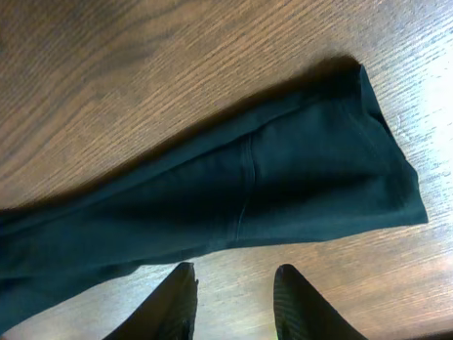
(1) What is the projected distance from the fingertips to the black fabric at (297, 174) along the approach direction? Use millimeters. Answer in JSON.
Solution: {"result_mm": 105}
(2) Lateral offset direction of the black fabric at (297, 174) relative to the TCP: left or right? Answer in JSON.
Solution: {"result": "right"}
